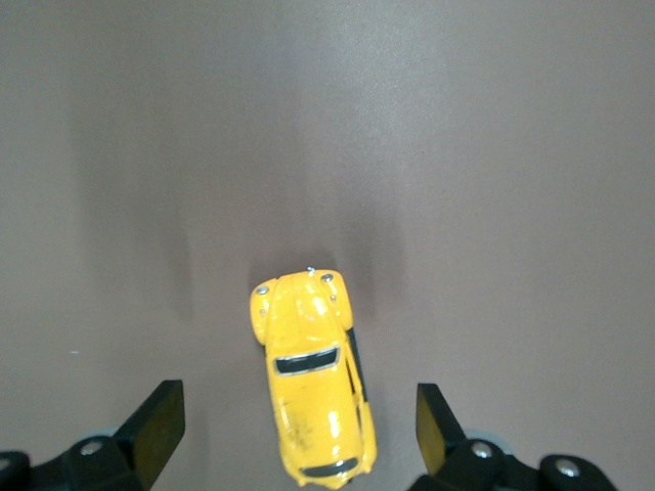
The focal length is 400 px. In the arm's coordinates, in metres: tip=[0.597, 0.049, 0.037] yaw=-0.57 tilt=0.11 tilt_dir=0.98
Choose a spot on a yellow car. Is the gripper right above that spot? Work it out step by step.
Yellow car: at (301, 314)
Where the gripper would land: (304, 385)
Offset right in the image ≈ -0.001 m
Offset up in the image ≈ 0.029 m
Image right, in the arm's axes = (cos(yaw), sin(yaw)) = (cos(-0.57), sin(-0.57)) = (0.842, -0.540)
Image up, in the arm's axes = (-sin(yaw), cos(yaw)) = (0.540, 0.842)
Move = offset right × image right + offset up × image up = -0.001 × (0.842, -0.540) + 0.029 × (0.540, 0.842) = (0.015, 0.025) m
Target = tip + move = (0.597, 0.049) + (0.015, 0.025) = (0.612, 0.074) m
Length of the move = √(0.015² + 0.025²) = 0.029 m
Lined up (within 0.02 m)? 0.029 ≥ 0.02, so no
